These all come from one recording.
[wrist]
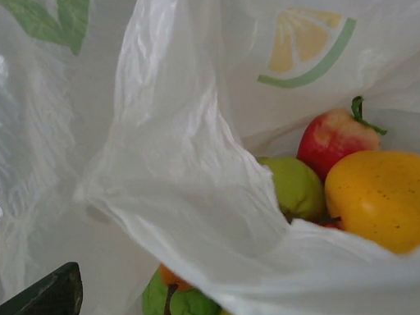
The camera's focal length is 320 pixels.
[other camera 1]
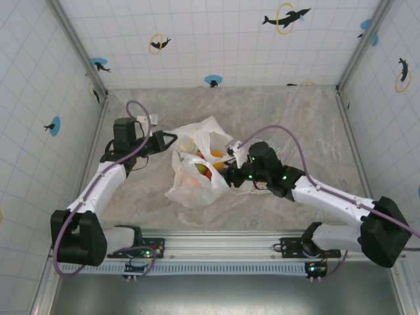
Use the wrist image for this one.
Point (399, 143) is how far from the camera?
28.1 cm
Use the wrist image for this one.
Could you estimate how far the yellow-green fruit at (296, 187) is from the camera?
22.7 cm
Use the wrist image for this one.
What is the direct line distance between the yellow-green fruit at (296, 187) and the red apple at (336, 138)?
5.5 cm
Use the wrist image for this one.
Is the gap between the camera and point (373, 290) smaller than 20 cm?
yes
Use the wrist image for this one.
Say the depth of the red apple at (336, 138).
24.8 cm
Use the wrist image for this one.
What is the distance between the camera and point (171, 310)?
23.1 cm
